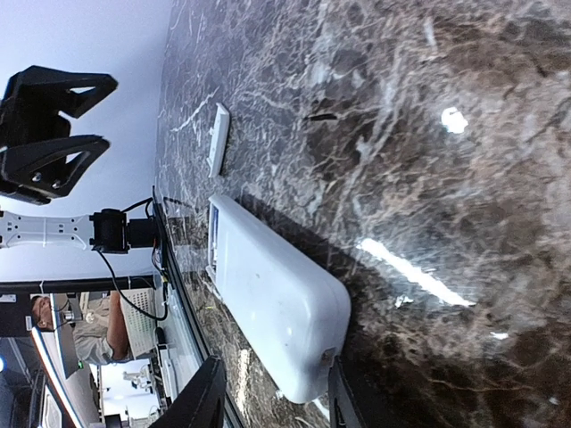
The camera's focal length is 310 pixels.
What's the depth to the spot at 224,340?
About 0.237 metres.
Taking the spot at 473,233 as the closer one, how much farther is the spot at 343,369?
About 0.022 metres.
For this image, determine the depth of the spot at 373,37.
About 0.082 metres.
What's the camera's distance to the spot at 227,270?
About 0.161 metres.
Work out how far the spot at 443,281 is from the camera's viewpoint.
About 0.067 metres.
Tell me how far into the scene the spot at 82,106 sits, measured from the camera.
About 0.205 metres.
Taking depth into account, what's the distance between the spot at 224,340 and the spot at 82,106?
About 0.227 metres.
